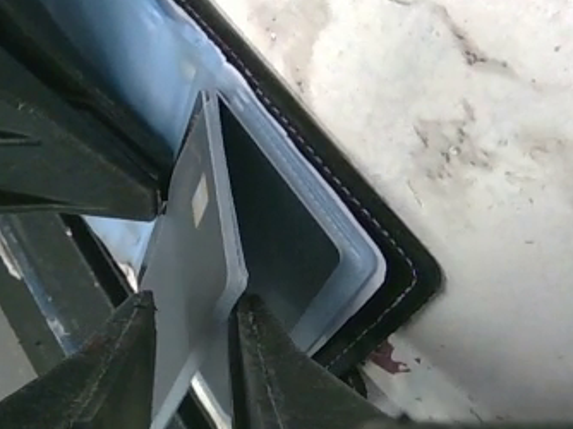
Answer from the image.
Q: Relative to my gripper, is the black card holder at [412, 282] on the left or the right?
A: Right
